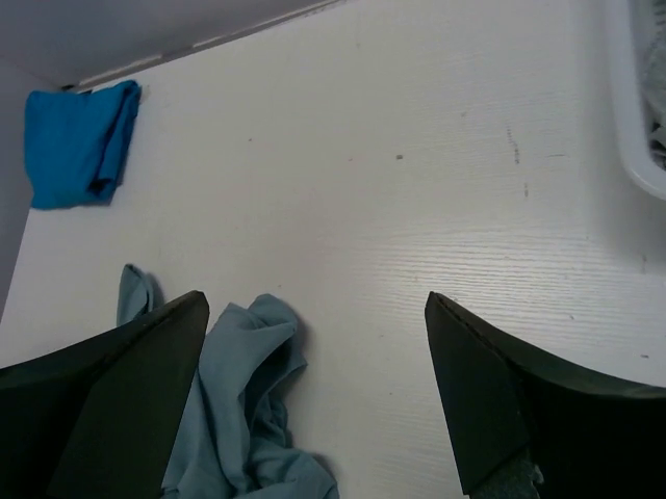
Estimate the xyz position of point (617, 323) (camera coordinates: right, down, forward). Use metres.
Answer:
(0.212, 0.051, 0.301)

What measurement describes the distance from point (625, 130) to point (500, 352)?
0.220m

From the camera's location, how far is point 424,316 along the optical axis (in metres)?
0.368

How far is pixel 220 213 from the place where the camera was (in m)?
0.516

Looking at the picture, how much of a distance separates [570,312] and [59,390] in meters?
0.340

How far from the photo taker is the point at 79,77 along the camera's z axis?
77.0 centimetres

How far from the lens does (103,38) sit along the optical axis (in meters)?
0.657

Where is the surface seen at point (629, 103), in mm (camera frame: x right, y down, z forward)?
(175, -90, 238)

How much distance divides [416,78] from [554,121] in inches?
5.76

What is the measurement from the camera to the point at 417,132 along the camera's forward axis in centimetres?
41.3

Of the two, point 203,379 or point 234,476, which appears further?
point 203,379

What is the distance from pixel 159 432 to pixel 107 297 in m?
0.549

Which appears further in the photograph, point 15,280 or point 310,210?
point 15,280

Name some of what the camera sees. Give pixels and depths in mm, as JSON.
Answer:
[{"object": "bright blue t-shirt", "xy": [78, 146], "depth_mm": 629}, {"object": "grey-blue t-shirt", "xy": [245, 405], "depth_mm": 373}, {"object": "basket", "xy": [640, 135], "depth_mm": 233}]

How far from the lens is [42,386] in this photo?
6.5cm

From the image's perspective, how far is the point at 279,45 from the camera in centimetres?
53.7

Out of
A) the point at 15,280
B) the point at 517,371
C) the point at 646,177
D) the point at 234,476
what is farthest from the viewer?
the point at 15,280

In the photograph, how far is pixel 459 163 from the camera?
385mm
